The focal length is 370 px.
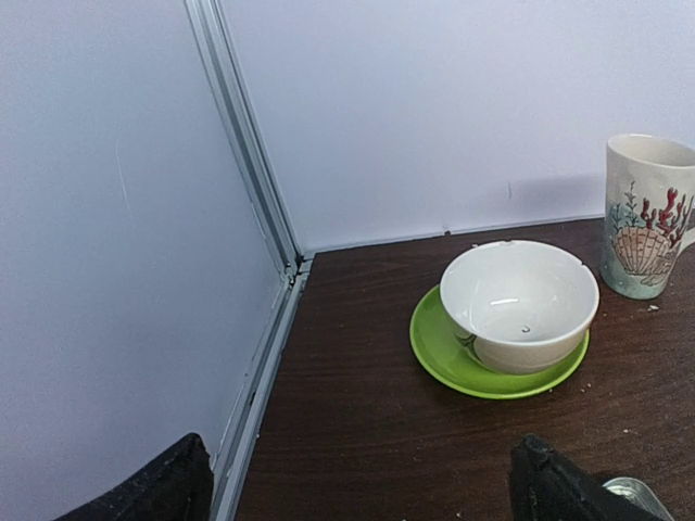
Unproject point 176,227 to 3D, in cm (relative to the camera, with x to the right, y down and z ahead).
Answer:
(-16.2, -3.9, 29.9)

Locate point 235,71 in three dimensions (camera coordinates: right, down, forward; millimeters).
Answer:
(-149, -245, 385)

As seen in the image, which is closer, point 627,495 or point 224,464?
point 627,495

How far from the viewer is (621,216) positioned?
25.7 cm

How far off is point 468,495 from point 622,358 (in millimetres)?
168

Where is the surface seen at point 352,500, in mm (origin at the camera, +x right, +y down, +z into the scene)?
(-3, 150, 207)

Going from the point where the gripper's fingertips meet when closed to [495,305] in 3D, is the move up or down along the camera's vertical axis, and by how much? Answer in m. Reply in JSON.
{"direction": "up", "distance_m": 0.024}

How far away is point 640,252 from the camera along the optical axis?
0.25 m

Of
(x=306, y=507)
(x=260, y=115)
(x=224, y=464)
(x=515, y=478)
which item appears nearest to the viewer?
(x=515, y=478)

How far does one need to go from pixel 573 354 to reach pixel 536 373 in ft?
0.12

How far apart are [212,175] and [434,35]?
0.30 meters

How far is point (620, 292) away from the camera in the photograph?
29.2cm

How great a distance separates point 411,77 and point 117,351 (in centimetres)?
40.0

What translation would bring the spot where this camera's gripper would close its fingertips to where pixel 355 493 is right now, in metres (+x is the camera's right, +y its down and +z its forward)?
(-0.002, 0.094, 0.118)

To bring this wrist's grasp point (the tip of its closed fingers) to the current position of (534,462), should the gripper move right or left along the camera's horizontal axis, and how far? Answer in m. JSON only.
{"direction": "right", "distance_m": 0.045}

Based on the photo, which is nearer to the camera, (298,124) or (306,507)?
(306,507)

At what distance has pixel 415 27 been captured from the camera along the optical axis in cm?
34.8

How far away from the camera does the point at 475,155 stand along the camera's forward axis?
42.5 centimetres

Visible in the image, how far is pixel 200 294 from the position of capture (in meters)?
0.32

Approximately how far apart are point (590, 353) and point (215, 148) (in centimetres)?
42.6

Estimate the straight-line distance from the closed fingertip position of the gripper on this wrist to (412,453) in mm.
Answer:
158

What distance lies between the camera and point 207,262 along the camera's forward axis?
0.34 m

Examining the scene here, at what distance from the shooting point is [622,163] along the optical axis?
0.759 feet

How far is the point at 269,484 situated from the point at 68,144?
0.27 metres

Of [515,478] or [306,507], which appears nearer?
[515,478]

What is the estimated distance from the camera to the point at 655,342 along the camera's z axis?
238 millimetres

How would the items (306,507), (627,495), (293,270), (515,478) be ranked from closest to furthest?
1. (515,478)
2. (627,495)
3. (306,507)
4. (293,270)
